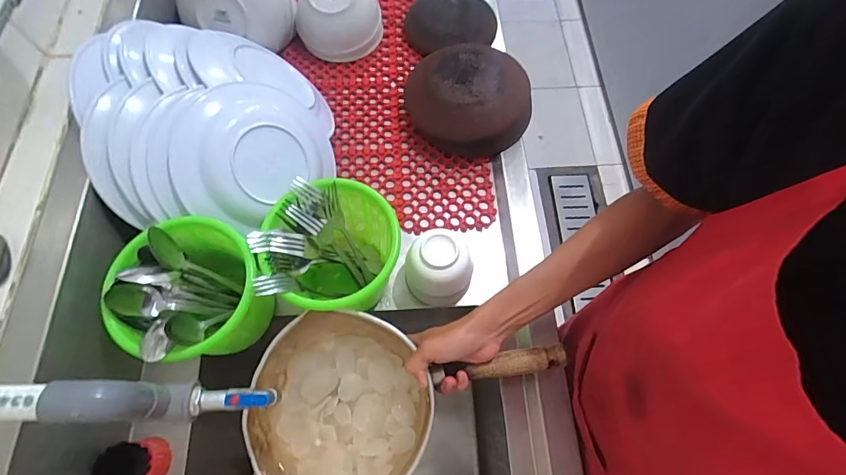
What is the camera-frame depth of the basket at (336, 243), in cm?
53.3
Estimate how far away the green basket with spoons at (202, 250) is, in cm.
50.3
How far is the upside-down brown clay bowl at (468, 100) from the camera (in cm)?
66.9
